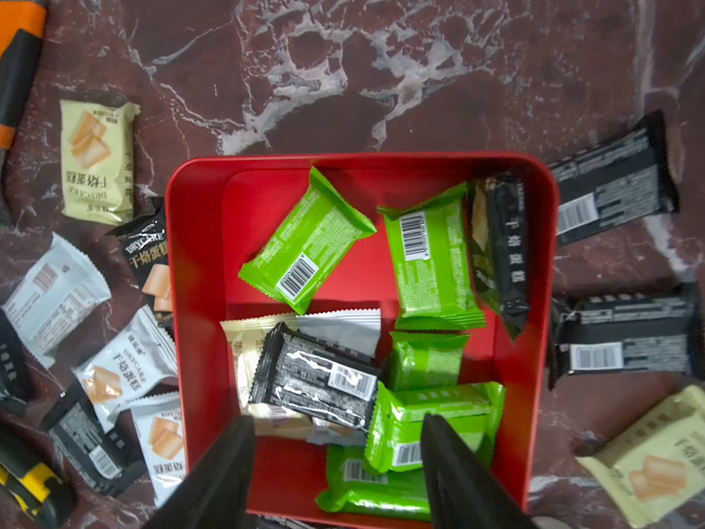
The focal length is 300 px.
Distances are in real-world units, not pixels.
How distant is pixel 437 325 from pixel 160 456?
22.6 cm

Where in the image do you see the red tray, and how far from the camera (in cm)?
[176,274], 15.3 cm

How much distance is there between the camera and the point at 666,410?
0.653 ft

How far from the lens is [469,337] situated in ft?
0.661

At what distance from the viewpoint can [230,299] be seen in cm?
21.1

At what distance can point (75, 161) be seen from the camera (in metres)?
0.188

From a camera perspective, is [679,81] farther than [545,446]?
No

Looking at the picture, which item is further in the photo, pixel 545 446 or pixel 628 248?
pixel 545 446

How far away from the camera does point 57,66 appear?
0.195 meters

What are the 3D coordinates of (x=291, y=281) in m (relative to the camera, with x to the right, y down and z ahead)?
(-0.040, 0.010, 0.190)

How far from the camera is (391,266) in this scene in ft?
0.653

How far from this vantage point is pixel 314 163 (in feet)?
0.515

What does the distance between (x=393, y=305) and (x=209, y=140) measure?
0.163 metres

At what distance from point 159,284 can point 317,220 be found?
11.8 cm

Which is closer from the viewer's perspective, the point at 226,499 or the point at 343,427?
the point at 226,499

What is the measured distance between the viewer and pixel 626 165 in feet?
0.560

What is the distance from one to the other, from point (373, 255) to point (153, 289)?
153 millimetres

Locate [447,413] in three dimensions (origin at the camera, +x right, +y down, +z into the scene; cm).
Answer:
(5.4, 8.1, 17.8)

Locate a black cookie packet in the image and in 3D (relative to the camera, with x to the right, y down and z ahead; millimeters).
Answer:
[315,375], at (-24, 64, 184)
